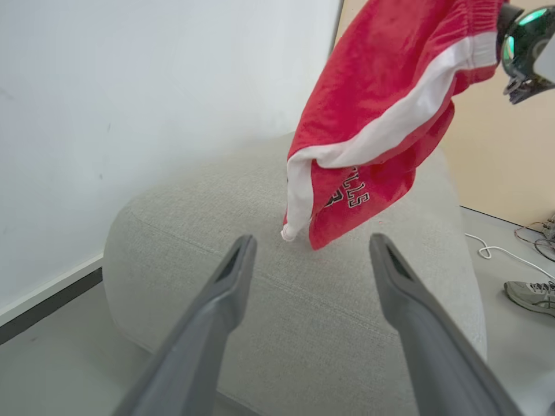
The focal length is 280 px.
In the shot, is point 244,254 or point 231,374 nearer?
point 244,254

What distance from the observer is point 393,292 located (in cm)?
7.6

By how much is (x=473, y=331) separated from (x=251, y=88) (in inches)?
36.40

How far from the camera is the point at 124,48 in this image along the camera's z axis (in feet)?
1.853

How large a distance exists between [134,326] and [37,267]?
0.892ft

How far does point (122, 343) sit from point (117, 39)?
58.3 cm

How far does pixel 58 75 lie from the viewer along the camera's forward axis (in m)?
0.484

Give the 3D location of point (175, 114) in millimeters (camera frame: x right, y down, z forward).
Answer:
(-252, -232, 734)

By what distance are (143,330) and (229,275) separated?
1.397 ft

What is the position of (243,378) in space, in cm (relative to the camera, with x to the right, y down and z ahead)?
(-4.5, 22.8, 36.8)

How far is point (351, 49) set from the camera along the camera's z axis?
215 mm

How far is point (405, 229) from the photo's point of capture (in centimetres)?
41.8

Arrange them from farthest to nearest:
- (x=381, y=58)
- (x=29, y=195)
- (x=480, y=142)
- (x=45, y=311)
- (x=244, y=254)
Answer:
1. (x=480, y=142)
2. (x=45, y=311)
3. (x=29, y=195)
4. (x=381, y=58)
5. (x=244, y=254)

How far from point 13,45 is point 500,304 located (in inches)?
52.24

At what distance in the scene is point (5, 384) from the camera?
474mm

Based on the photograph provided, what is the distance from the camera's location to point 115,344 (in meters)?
0.571

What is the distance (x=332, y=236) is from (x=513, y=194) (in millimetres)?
1539

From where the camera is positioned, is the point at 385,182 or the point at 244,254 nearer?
the point at 244,254

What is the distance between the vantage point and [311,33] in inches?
47.34

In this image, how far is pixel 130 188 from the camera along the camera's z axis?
69.1 cm

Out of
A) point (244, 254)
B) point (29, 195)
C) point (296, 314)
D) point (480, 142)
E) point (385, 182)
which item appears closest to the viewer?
point (244, 254)

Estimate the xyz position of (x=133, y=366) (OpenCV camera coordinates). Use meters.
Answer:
(-0.268, 0.296, 0.531)

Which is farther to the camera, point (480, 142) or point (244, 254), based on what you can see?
point (480, 142)
